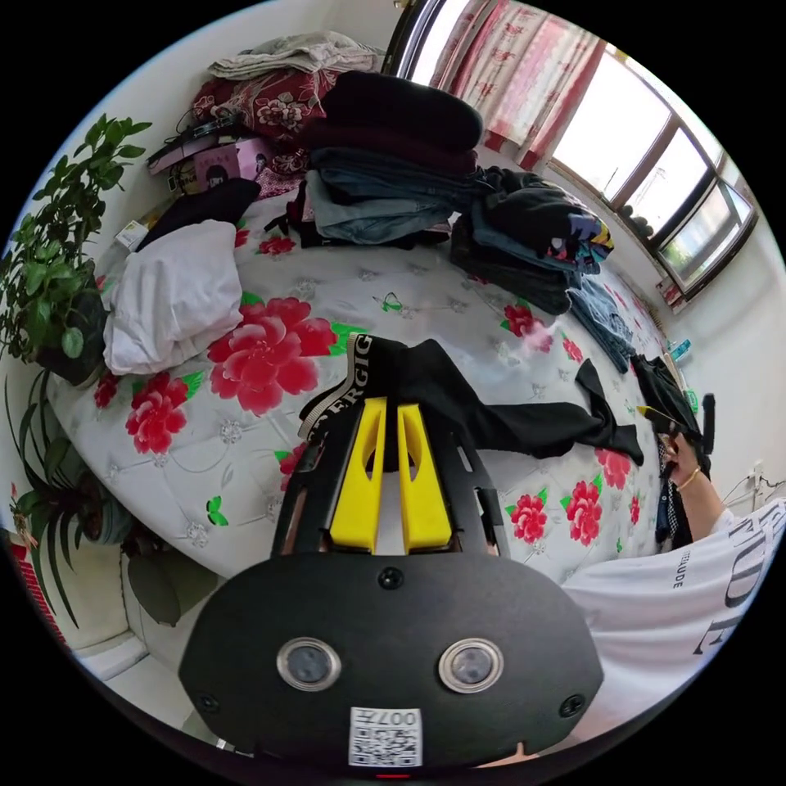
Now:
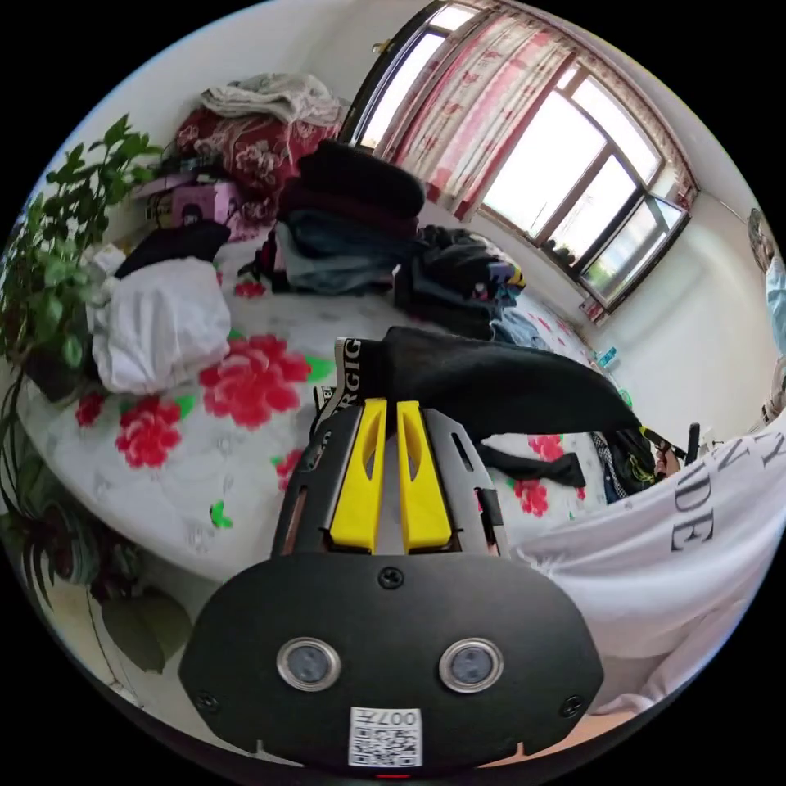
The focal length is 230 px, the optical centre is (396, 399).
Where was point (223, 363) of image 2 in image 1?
[236, 333]
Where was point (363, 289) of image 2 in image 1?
[411, 240]
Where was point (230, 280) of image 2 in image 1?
[256, 238]
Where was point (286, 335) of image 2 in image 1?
[311, 297]
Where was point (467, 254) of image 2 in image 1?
[542, 199]
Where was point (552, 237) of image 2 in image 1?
[629, 203]
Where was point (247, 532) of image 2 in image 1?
[248, 527]
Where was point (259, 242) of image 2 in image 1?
[294, 194]
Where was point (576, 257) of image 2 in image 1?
[654, 230]
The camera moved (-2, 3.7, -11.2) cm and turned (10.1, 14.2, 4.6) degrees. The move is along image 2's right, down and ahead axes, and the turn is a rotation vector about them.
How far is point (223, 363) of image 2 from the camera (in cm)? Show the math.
Same point in image 1: (236, 333)
Lens distortion: too large to triangulate
Depth by eye ≈ 39.4 cm
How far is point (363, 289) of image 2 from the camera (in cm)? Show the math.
Same point in image 1: (411, 240)
Lens distortion: too large to triangulate
Depth by eye ≈ 70.8 cm
